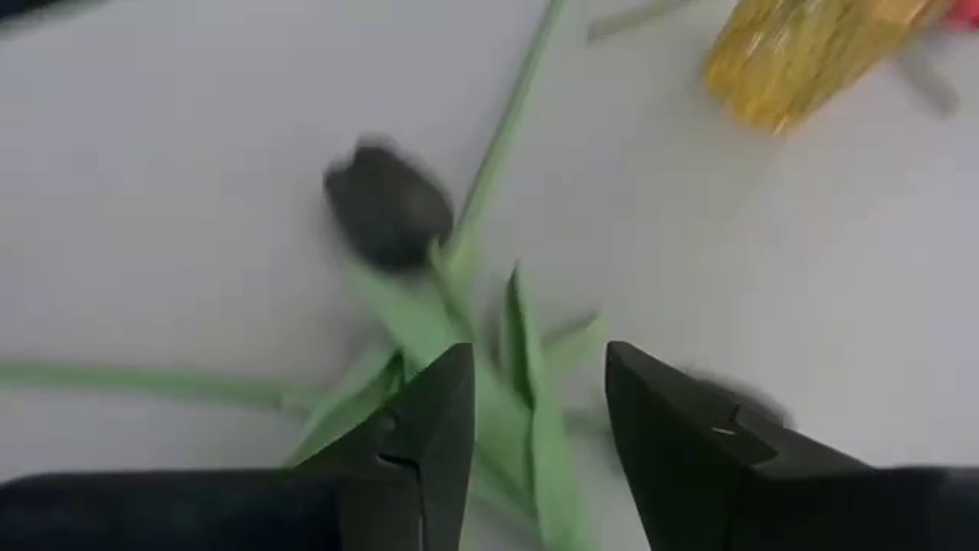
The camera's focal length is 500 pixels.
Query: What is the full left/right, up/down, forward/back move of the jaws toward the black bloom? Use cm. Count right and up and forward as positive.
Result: (-4.4, 2.1, 6.2)
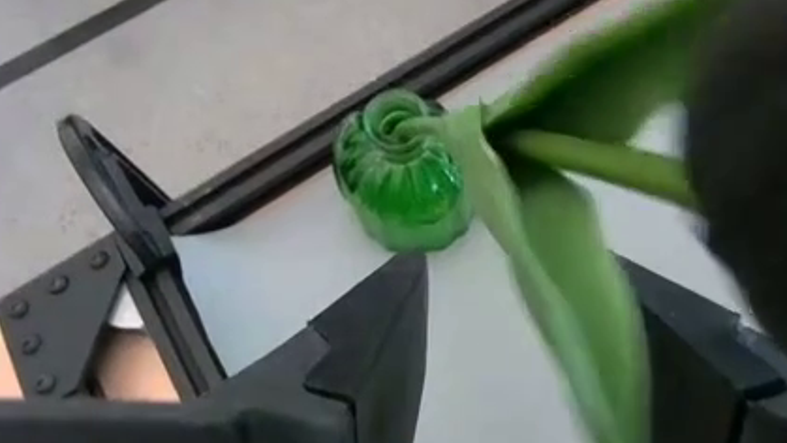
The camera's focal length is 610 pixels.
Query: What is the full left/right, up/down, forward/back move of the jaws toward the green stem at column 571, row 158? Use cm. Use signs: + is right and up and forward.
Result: (0.5, 3.2, -2.5)
